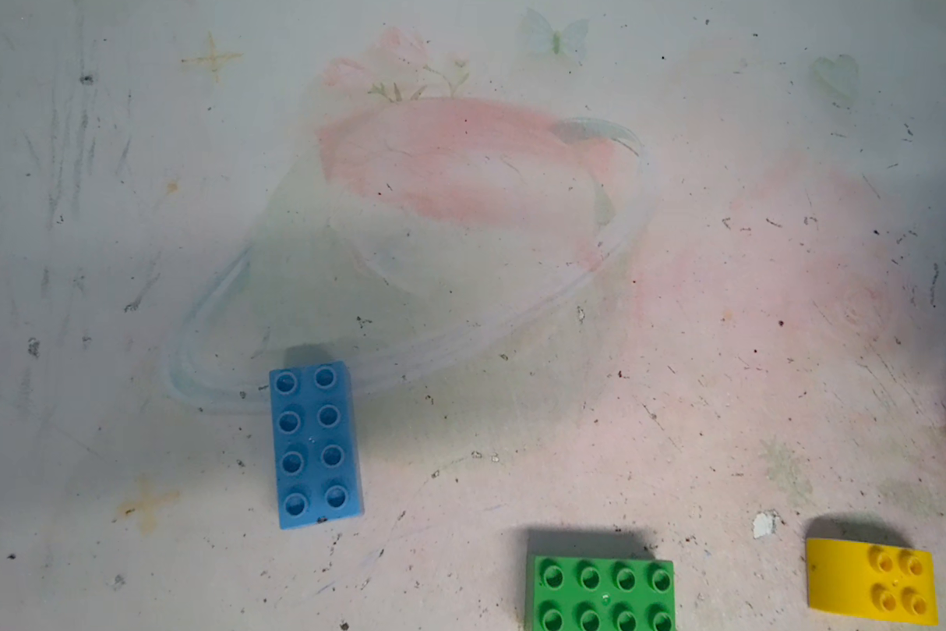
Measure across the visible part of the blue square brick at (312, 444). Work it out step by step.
Real span: about 3.4 cm
Endpoints: (274, 448), (356, 440)
Apparent span = sqrt((356 - 274)^2 + (448 - 440)^2) = 82 px
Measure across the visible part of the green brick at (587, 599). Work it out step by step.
Real span: about 6.4 cm
Endpoints: (529, 598), (674, 601)
Apparent span = sqrt((674 - 529)^2 + (601 - 598)^2) = 145 px
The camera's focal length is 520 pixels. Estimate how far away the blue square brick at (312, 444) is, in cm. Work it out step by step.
Distance = focal length * real span / apparent span = 520 * 3.4 / 82 = 21.6 cm
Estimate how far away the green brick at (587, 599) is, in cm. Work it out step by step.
Distance = focal length * real span / apparent span = 520 * 6.4 / 145 = 23.0 cm
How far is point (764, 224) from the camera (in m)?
0.31
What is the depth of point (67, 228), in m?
0.25
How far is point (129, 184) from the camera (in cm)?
25.9
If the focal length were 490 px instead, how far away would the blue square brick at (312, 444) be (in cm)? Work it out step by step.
Distance = focal length * real span / apparent span = 490 * 3.4 / 82 = 20.3 cm
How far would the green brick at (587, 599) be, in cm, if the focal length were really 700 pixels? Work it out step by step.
Distance = focal length * real span / apparent span = 700 * 6.4 / 145 = 30.9 cm
